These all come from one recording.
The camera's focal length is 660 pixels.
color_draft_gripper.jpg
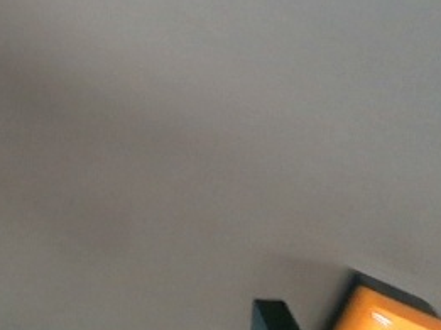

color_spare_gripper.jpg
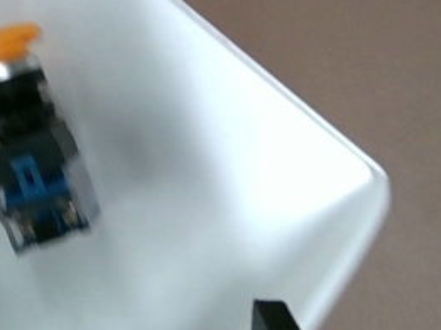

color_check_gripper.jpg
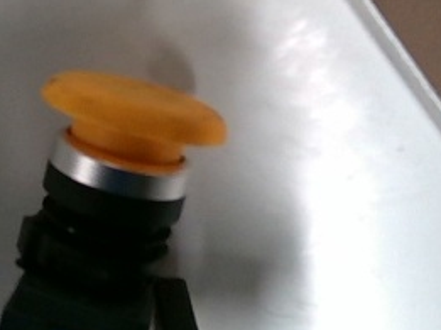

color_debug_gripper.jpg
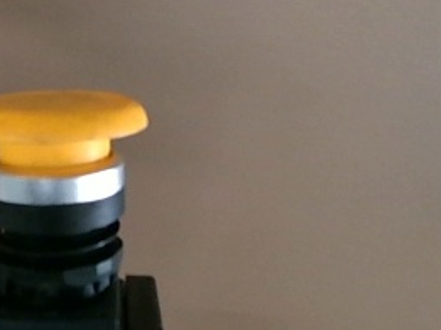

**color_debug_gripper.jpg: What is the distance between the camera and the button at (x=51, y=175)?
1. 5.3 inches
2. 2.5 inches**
1.

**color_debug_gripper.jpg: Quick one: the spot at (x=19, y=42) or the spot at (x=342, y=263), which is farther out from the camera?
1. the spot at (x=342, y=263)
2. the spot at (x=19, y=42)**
1.

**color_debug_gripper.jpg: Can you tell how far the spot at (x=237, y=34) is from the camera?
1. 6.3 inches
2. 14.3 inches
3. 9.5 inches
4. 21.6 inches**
2.

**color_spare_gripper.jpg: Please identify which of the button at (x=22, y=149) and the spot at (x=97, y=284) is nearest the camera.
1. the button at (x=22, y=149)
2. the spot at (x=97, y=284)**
1.

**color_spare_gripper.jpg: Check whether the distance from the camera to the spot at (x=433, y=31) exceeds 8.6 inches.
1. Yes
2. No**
1.

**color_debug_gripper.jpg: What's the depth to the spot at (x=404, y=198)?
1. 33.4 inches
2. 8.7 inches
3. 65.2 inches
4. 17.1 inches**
4.

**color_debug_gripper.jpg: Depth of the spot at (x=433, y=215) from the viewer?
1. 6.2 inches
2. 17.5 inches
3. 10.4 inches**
2.

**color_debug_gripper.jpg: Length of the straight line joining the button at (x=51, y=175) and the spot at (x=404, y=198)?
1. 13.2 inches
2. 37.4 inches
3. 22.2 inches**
1.

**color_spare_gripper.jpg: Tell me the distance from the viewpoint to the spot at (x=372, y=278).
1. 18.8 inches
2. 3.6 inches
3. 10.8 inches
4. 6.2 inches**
1.

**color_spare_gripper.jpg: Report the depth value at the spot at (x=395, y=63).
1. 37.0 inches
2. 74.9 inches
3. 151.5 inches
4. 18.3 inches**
4.

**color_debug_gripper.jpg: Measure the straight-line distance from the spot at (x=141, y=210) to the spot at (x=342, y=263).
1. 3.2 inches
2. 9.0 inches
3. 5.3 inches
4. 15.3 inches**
3.

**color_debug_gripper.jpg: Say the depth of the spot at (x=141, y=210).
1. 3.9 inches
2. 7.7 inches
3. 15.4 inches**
3.

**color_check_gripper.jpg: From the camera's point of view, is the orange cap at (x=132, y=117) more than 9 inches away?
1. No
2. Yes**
1.

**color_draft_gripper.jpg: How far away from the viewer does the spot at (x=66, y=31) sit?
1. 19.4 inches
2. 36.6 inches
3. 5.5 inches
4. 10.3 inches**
1.

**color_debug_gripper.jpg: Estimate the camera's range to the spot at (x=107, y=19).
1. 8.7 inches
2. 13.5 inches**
2.

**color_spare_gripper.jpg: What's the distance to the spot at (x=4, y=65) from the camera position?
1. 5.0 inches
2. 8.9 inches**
2.

